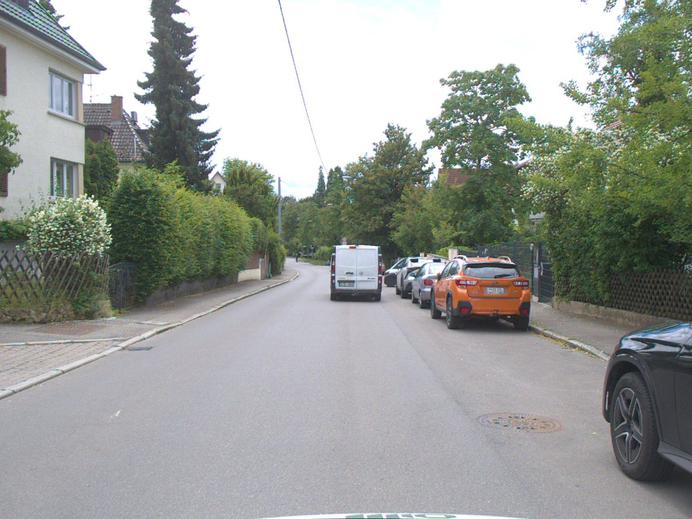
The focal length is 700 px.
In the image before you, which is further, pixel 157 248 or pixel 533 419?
pixel 157 248

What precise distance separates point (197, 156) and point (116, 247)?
15612 mm

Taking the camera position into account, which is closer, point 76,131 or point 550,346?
point 550,346

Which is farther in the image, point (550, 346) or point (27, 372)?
point (550, 346)

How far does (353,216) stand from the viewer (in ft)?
249

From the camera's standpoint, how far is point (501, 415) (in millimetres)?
6896

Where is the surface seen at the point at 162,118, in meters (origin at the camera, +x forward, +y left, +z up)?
(33.89, 8.82, 6.48)

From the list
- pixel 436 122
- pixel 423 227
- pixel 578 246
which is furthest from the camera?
pixel 423 227

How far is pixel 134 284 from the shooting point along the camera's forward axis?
1968cm

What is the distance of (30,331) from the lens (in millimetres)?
13224

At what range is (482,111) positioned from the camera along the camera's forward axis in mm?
39936

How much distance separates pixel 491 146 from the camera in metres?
40.7

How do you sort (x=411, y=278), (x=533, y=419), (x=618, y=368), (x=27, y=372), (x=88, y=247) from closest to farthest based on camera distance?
(x=618, y=368) < (x=533, y=419) < (x=27, y=372) < (x=88, y=247) < (x=411, y=278)

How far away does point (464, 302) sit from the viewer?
49.5 ft

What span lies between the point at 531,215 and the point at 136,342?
39906 mm

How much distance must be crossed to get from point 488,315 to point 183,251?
10425 mm

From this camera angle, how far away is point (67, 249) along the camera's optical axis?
1584cm

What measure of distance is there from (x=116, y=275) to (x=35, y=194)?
4.29 meters

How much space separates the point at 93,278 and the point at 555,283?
12806 mm

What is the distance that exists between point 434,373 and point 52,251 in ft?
32.2

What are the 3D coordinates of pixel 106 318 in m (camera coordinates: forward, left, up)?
(16.46, 5.60, -1.30)

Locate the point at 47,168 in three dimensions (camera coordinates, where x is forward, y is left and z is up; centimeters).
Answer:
(2227, 942, 272)

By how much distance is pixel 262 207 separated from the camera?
43.0 m
